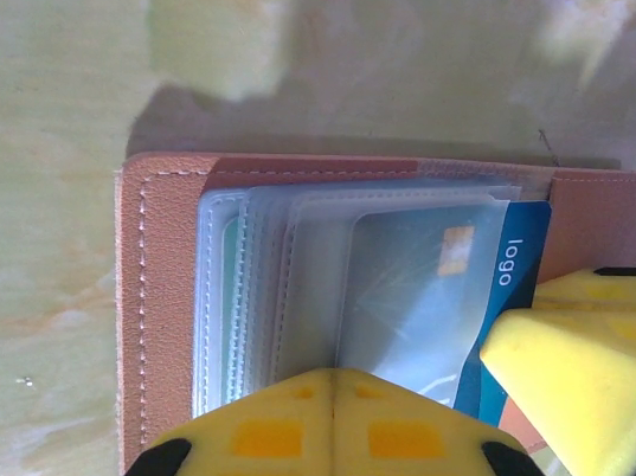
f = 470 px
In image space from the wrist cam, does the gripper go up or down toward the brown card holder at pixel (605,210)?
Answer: up
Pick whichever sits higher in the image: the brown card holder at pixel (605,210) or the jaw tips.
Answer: the brown card holder at pixel (605,210)
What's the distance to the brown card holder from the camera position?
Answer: ~132 millimeters
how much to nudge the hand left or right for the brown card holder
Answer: 78 millimeters right
